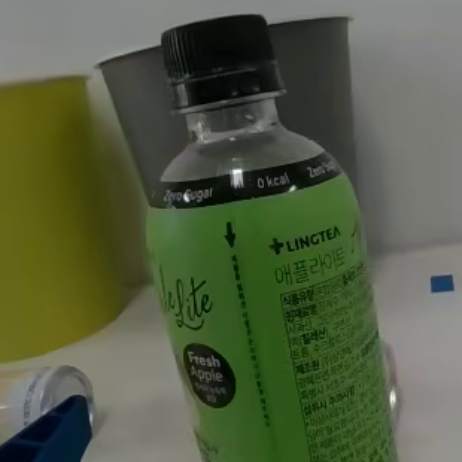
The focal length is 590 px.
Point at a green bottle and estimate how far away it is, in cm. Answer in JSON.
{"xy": [269, 385], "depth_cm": 15.3}
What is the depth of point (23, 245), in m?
0.480
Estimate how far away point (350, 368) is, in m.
0.162
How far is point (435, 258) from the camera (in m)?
0.571
